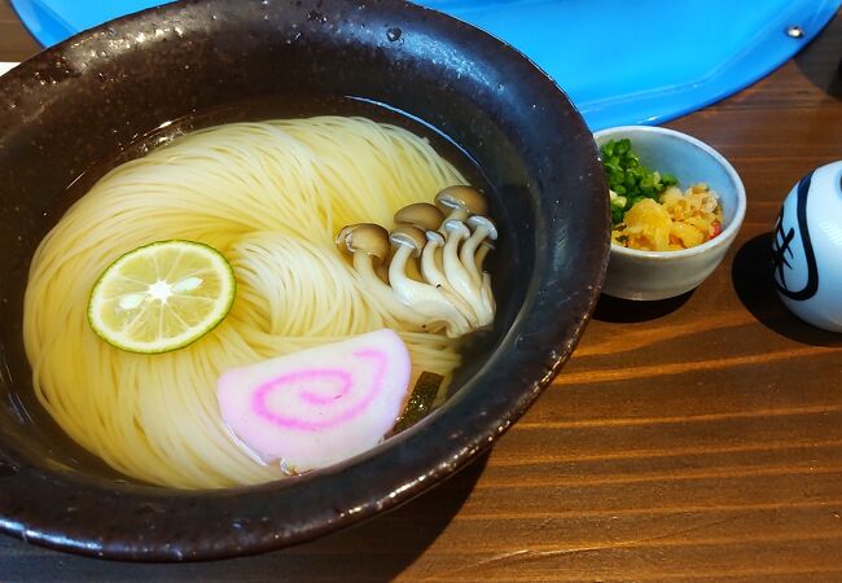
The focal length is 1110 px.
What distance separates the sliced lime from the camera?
33.6 cm
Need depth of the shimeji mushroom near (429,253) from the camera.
34.5 cm
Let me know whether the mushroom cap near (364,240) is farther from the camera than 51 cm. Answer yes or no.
No
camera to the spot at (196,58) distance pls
37.5 cm
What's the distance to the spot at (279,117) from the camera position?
39.8 cm
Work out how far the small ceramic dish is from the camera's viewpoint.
38.6 cm
